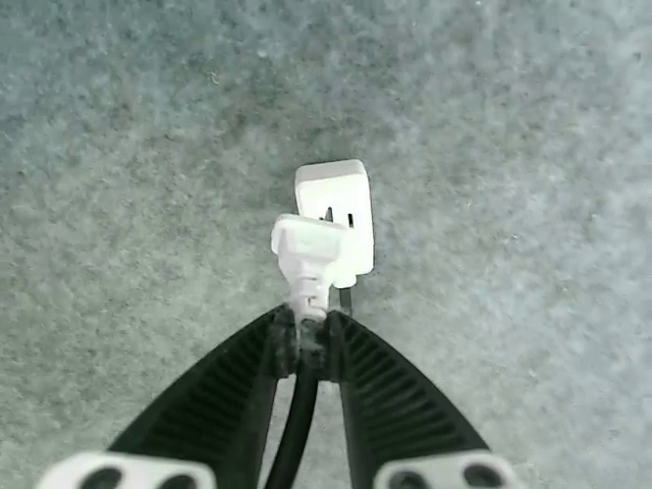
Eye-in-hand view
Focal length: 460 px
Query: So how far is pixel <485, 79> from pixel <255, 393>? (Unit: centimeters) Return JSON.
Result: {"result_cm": 15.0}
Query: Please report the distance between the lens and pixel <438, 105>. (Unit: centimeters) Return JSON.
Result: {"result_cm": 18.7}
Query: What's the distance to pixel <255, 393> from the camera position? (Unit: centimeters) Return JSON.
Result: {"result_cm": 9.8}
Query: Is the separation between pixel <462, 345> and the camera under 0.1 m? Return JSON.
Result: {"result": false}
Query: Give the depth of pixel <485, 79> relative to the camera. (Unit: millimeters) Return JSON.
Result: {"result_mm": 183}
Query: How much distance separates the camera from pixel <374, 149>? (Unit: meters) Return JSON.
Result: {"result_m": 0.195}
